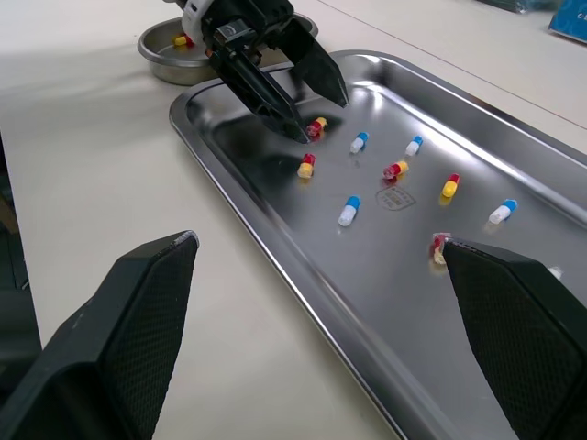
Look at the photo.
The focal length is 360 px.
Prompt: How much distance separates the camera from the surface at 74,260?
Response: 18.6 cm.

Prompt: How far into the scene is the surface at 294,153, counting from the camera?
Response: 25.9 cm.

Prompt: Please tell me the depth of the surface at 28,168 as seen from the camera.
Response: 23.4 cm.

